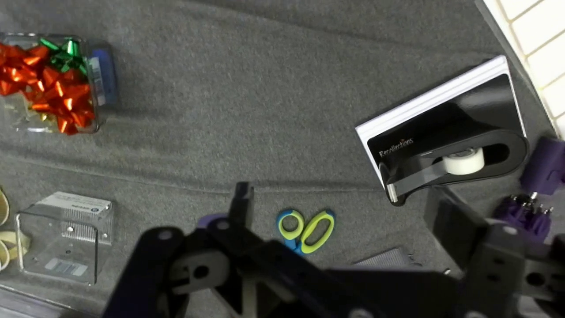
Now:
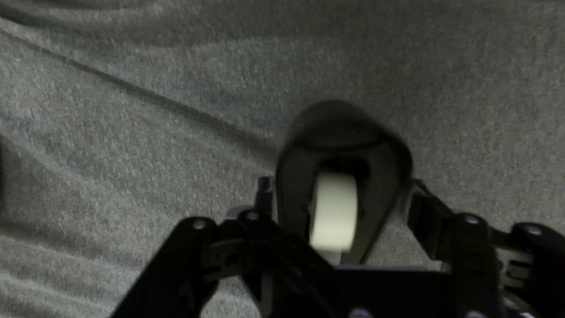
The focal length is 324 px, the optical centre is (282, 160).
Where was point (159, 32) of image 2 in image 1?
out of view
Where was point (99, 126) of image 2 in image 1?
[170, 30]
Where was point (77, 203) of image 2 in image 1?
[165, 88]
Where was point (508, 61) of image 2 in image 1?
out of view
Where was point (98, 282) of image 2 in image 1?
[186, 143]
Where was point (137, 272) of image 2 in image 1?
[208, 129]
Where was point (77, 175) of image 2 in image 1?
[162, 67]
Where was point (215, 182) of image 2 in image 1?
[244, 50]
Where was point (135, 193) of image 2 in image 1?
[198, 71]
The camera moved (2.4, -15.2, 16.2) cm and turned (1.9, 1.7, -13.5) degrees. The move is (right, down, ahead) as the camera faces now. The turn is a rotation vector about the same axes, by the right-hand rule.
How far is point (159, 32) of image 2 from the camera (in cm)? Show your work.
Same point in image 1: out of view, so can't triangulate
Depth by eye: about 21.2 cm
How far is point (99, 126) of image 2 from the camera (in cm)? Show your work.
Same point in image 1: (170, 30)
Lens distortion: small
With the camera's turn undone = (170, 30) rotated by (-1.9, -1.7, 13.5) degrees = (193, 18)
Shift in y = 18 - 126 = -108 px
Pixels from centre = 18 - 160 = -142 px
Depth = (focal length * move down - pixels from centre * move ahead) / shift = (324 * (-15.2) - (-142) * 16.2) / (-108) = (-4924.8 - (-2300.4)) / (-108) = -2624.4 / (-108) = 24.3 cm
